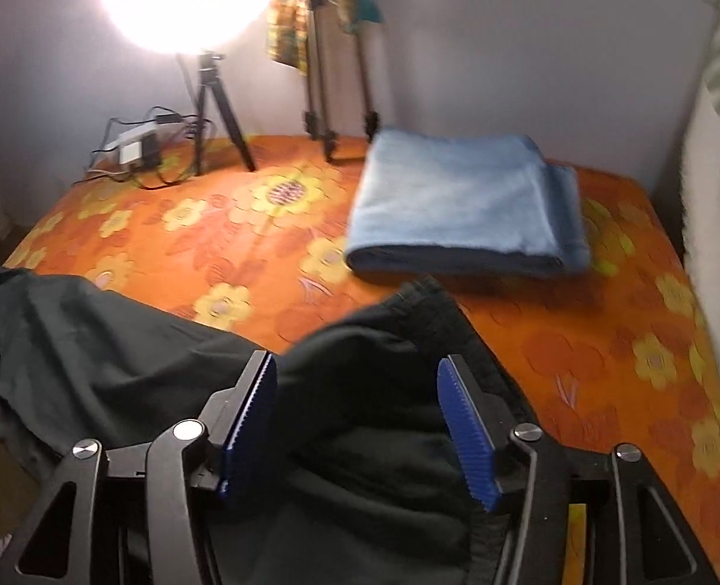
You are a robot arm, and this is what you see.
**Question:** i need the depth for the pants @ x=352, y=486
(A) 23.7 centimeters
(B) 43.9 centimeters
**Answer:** (A)

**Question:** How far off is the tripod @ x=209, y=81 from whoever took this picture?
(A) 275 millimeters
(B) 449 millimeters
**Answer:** (B)

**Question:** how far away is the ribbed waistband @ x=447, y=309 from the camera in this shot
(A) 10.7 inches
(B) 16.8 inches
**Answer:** (A)

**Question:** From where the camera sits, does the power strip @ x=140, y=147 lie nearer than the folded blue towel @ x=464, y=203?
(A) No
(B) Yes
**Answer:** (A)

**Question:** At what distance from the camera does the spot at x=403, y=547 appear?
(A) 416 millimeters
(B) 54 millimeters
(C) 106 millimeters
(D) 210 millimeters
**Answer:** (D)

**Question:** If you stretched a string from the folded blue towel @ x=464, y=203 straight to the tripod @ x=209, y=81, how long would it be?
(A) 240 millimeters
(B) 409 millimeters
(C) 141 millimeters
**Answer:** (B)

